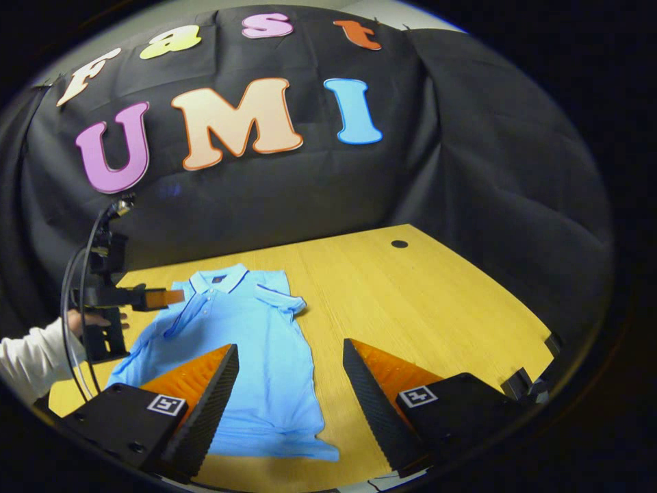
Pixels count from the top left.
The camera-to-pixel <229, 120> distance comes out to 0.488 m.
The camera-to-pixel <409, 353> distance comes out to 0.286 m.
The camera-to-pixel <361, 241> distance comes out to 0.692 m.
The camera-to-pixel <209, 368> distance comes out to 0.091 m.
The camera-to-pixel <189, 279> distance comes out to 0.522 m.
